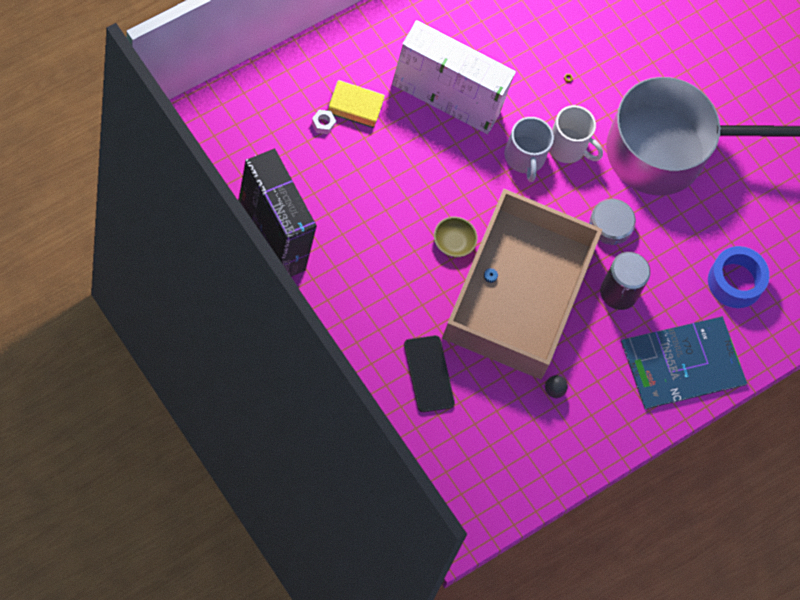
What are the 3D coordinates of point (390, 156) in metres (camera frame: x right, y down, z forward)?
(-0.018, -0.274, 4.757)

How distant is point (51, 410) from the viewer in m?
5.318

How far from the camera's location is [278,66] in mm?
4801

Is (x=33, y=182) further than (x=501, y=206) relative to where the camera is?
Yes

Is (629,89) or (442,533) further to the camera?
(629,89)

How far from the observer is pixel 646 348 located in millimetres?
4660

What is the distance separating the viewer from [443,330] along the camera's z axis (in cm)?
462.8

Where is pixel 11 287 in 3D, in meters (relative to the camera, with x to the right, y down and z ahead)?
(-0.843, -0.027, 5.417)

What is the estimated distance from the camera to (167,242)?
15.433ft

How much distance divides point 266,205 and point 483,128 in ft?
1.749

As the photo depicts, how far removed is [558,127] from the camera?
15.501 feet

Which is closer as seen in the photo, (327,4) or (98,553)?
(327,4)

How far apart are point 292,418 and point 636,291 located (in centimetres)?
67.7

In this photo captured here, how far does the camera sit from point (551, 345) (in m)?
4.605

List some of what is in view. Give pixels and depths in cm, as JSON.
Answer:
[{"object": "can", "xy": [625, 280], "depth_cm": 459.7}, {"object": "box", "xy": [278, 210], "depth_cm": 445.8}]

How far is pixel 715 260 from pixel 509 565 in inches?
37.57

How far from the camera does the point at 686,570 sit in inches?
211.40

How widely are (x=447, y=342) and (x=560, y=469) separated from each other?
316 millimetres
